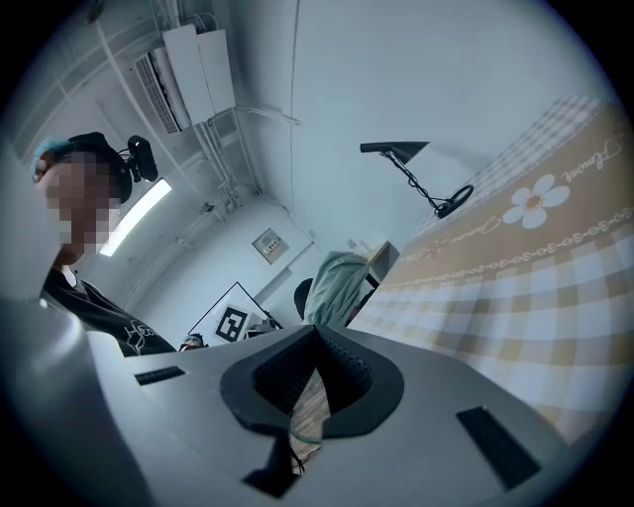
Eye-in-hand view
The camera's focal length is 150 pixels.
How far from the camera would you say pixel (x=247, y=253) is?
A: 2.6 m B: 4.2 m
A: 2.6 m
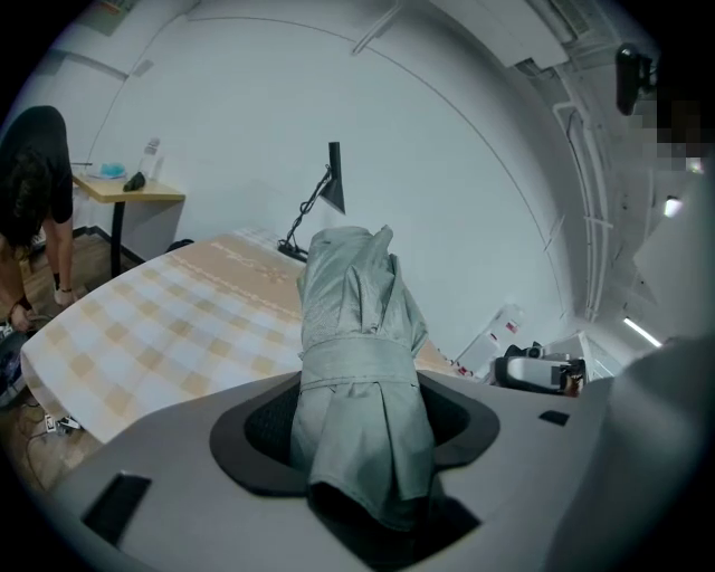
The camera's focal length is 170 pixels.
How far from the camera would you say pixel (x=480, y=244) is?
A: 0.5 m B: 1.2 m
B: 1.2 m
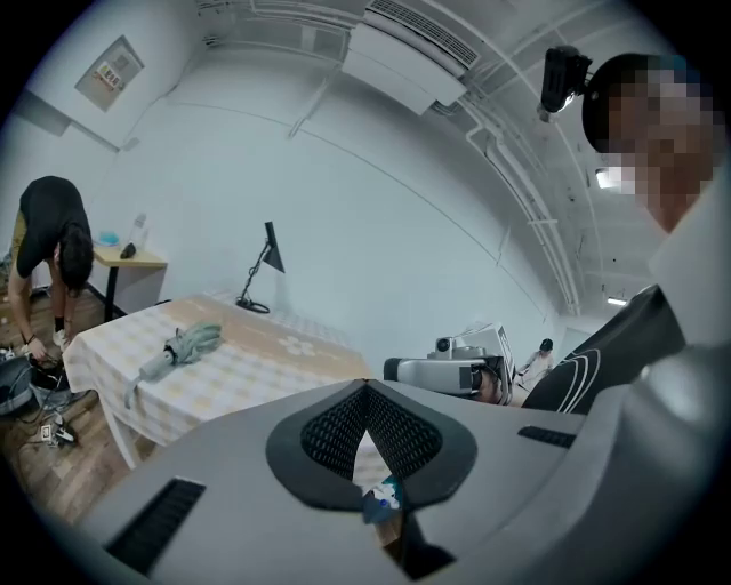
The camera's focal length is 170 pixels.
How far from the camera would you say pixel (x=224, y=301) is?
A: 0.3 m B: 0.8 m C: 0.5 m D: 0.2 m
B: 0.8 m
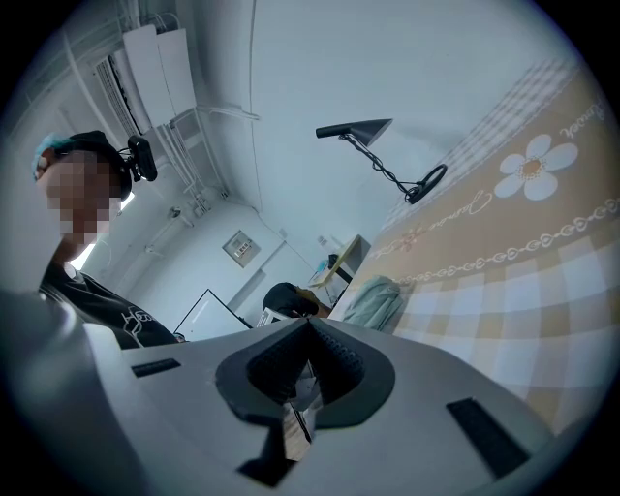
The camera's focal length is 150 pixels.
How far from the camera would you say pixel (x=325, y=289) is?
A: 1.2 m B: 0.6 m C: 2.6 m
C: 2.6 m
